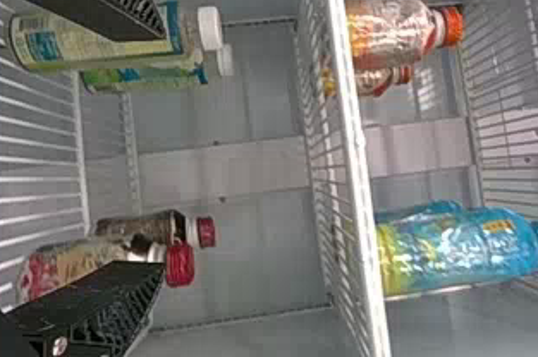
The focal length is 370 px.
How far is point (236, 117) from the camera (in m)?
0.629
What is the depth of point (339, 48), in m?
0.284
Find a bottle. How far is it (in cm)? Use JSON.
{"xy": [468, 248], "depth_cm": 32.8}
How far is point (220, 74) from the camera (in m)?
0.468
